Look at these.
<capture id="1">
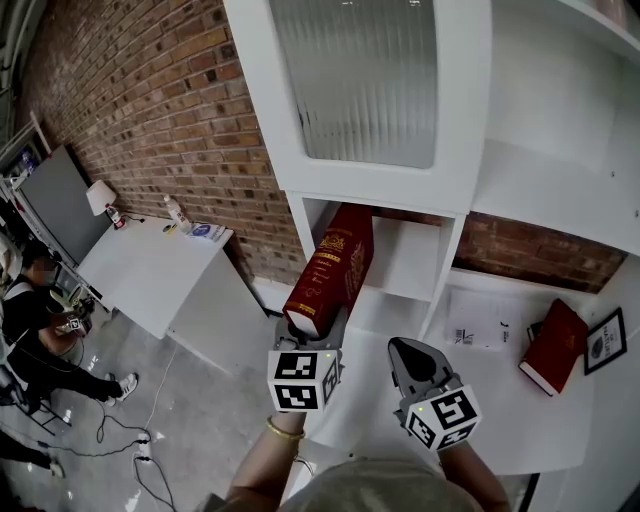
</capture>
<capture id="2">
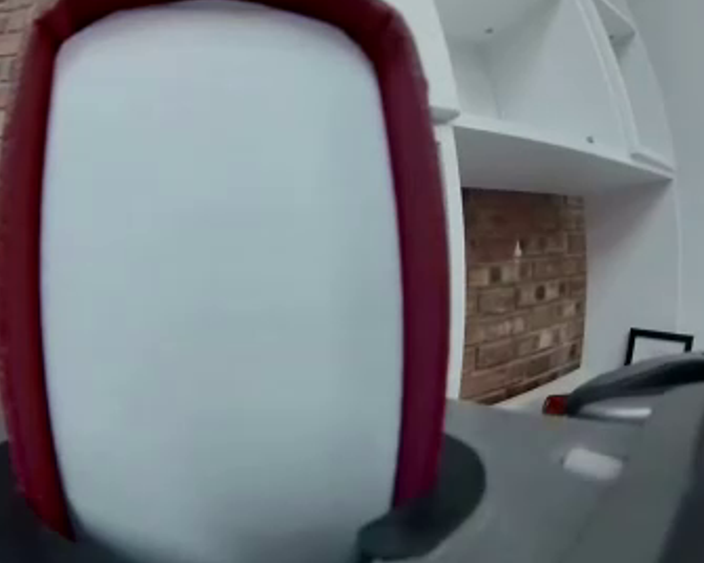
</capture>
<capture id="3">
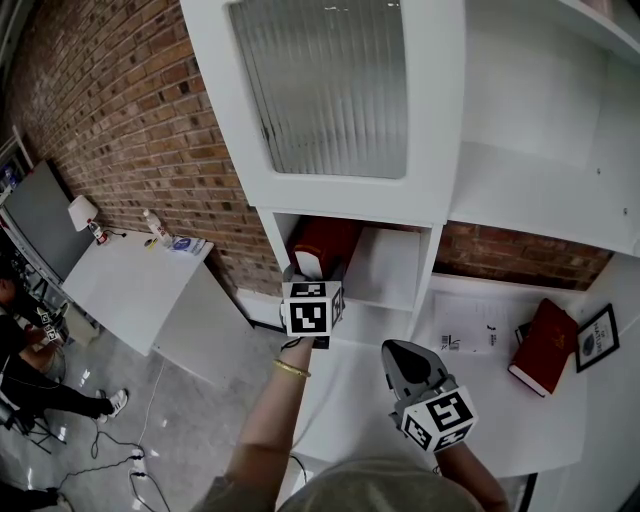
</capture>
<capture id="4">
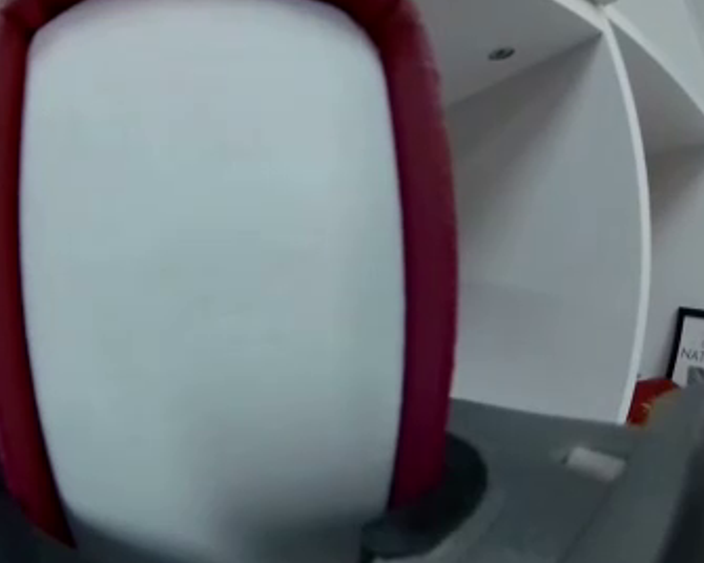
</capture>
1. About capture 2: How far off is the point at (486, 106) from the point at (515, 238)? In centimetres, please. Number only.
30.0
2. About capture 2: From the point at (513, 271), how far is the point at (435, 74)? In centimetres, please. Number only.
61.2
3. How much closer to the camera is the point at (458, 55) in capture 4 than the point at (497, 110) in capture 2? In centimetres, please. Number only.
48.5
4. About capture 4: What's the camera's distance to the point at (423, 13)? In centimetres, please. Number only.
11.6
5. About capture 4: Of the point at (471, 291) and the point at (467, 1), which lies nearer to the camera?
point at (467, 1)
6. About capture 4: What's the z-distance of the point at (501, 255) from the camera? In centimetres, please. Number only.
22.4
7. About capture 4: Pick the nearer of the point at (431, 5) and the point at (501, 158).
point at (431, 5)
